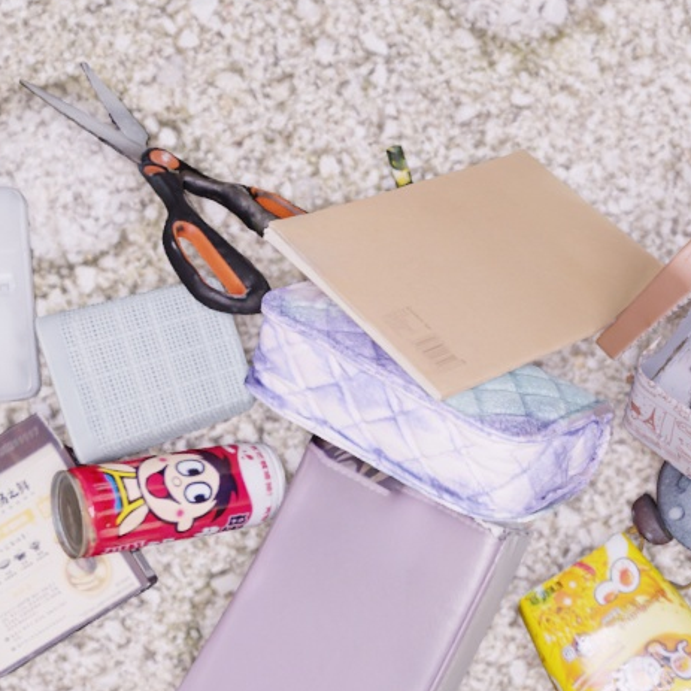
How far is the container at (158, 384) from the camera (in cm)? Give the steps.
Edges: (56, 394), (242, 345)
True size parallel to the image plane ≈ 11.7 cm
Size in pixels = √((242 - 56)² + (394 - 345)²) = 192 px
Focal length ≈ 1370 px
Distance from the camera = focal length · true size / size in pixels = 1370 · 11.7 / 192 = 83.5 cm
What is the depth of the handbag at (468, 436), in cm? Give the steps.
Edges: (254, 350), (594, 473)
True size parallel to the image plane ≈ 20.7 cm
Size in pixels = √((594 - 254)² + (473 - 350)²) = 362 px
Distance from the camera = focal length · true size / size in pixels = 1370 · 20.7 / 362 = 78.3 cm
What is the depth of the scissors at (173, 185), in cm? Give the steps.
Edges: (22, 81), (258, 312)
True size parallel to the image plane ≈ 20.0 cm
Size in pixels = √((258 - 22)² + (312 - 81)²) = 330 px
Distance from the camera = focal length · true size / size in pixels = 1370 · 20.0 / 330 = 83.0 cm
